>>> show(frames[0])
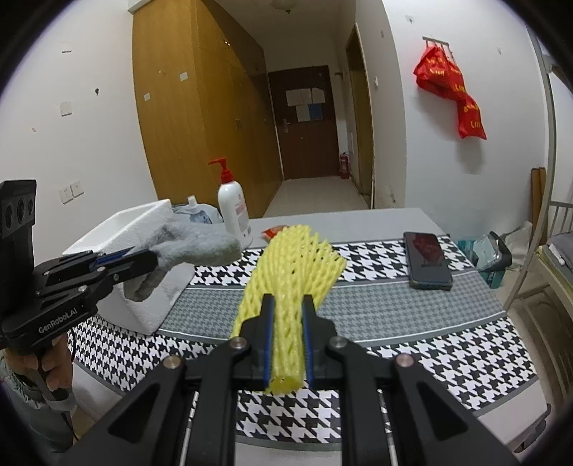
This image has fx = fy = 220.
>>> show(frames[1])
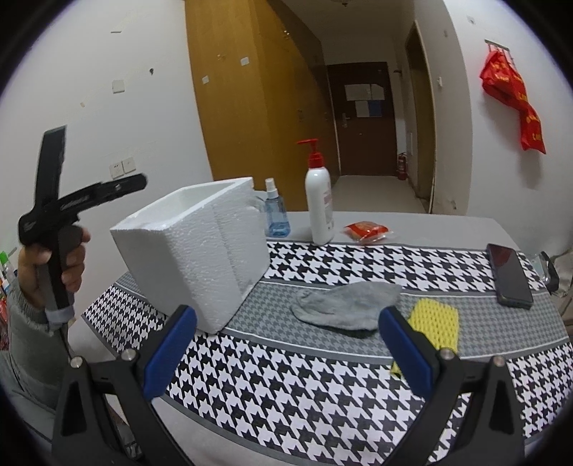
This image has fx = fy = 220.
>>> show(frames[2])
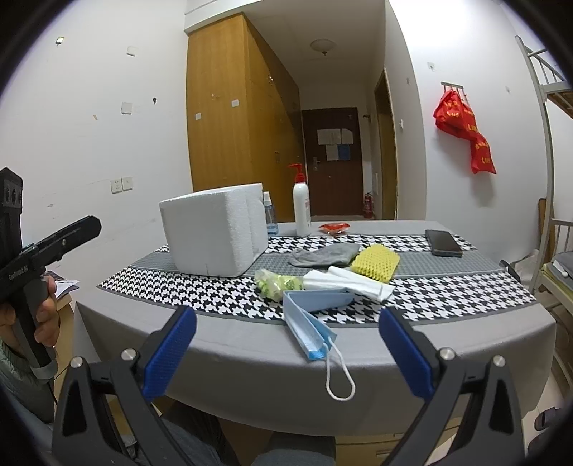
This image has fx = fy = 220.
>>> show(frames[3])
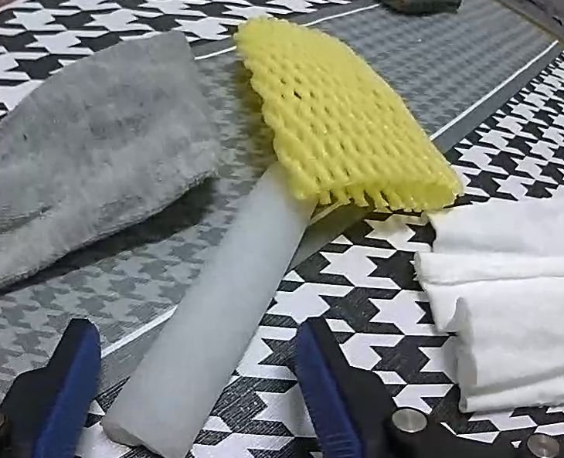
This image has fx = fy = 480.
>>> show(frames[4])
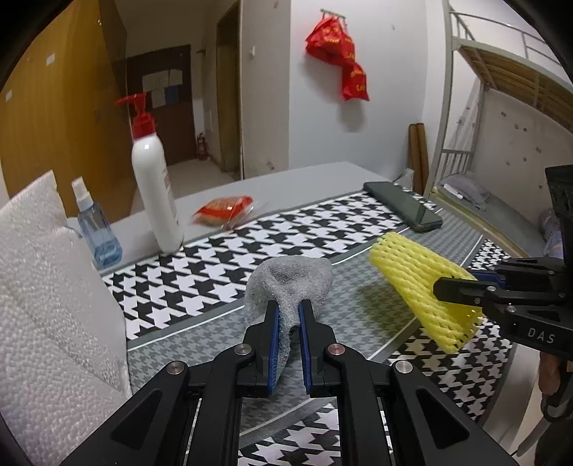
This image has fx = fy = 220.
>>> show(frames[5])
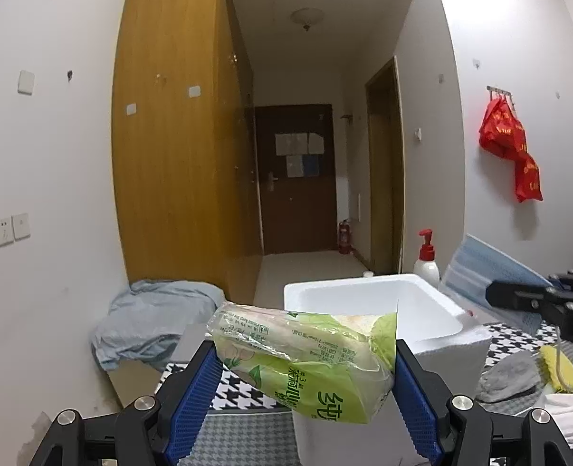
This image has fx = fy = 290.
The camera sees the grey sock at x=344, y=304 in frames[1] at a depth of 27 cm.
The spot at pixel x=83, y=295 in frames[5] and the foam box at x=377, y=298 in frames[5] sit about 123 cm from each other.
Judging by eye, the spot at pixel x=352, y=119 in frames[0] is 260 cm from the camera.
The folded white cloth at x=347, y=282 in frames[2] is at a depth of 28 cm.
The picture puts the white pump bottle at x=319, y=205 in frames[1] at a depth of 39 cm.
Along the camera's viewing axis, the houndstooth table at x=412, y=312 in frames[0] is 26 cm out.
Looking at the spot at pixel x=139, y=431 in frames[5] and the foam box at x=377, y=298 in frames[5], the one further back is the foam box at x=377, y=298 in frames[5].
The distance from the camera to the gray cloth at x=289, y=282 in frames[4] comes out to 14 cm.
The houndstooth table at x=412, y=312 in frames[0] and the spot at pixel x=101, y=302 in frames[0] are 49 cm apart.
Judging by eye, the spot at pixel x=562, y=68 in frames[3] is 32 cm from the camera.
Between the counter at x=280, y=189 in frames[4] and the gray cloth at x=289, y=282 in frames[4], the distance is 29 cm.
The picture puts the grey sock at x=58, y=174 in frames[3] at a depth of 15 cm.
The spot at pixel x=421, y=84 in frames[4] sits 141 cm from the camera.
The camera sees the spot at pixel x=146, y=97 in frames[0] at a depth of 114 cm.
